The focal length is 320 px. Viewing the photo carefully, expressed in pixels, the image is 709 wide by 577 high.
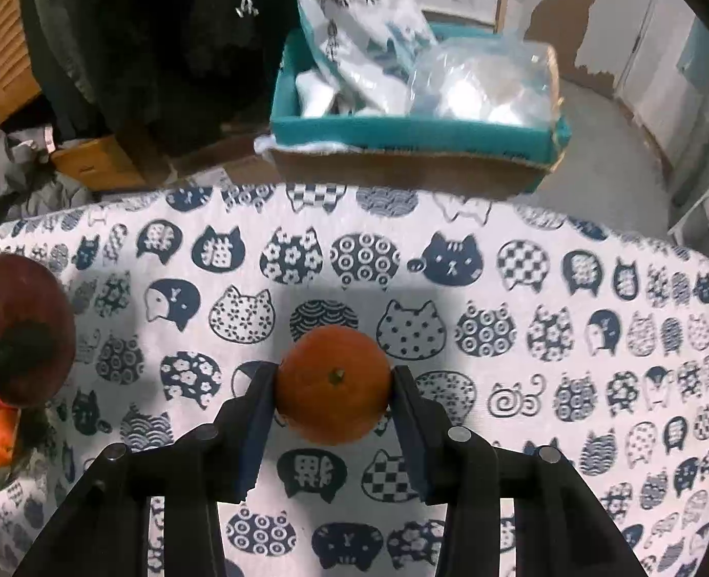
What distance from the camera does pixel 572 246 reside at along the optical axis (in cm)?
18.7

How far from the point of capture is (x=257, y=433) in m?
0.079

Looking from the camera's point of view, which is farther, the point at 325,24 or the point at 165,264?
the point at 325,24

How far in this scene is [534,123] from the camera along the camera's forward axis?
28.6 centimetres

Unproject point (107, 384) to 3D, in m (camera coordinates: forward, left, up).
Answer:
(0.150, 0.157, -0.061)

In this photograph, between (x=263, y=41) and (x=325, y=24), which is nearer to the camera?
(x=325, y=24)

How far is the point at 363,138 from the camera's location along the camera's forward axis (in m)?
0.301

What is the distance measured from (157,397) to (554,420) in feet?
0.829

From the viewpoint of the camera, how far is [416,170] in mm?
344

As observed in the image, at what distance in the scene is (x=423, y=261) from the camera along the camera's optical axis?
0.193 m

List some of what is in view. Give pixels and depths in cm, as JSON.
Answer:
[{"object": "small round orange tangerine", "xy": [334, 392], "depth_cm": 9.6}]

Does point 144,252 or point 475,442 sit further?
point 144,252

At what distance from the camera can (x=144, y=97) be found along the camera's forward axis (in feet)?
1.062

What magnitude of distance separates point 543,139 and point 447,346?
27.7cm

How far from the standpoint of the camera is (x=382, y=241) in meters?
0.193

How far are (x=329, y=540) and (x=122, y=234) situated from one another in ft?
0.841

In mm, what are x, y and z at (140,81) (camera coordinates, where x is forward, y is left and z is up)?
(301, 298, 301)

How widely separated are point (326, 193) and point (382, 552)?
0.749 ft
